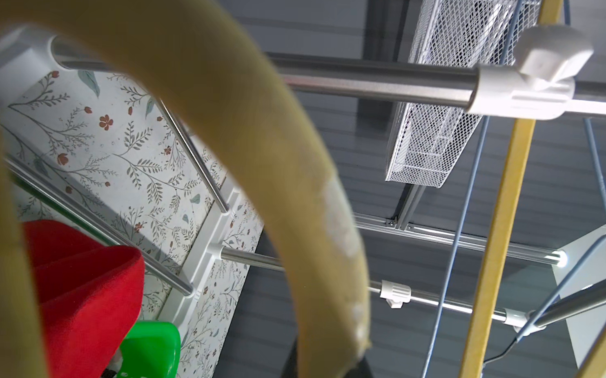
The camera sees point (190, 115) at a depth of 65 millimetres.
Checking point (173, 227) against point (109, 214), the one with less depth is point (109, 214).
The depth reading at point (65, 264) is 163 millimetres.
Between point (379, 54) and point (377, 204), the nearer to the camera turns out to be point (379, 54).
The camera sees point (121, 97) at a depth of 345 millimetres.
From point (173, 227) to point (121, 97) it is 209 millimetres.
